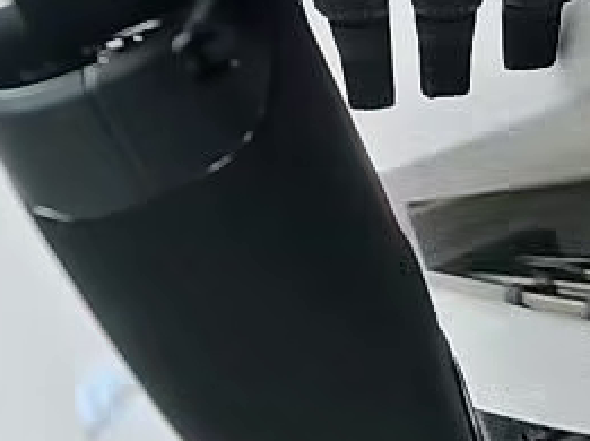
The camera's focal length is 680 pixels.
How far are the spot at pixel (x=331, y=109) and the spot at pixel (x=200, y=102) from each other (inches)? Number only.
0.6
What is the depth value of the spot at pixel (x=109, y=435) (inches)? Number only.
20.9
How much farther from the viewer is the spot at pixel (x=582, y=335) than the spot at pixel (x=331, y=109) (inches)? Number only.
4.1
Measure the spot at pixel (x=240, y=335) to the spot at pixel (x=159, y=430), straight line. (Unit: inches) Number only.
19.5
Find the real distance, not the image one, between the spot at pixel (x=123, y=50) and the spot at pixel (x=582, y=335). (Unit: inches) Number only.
6.0
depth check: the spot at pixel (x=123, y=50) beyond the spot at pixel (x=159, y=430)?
No
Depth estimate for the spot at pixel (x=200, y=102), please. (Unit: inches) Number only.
2.3
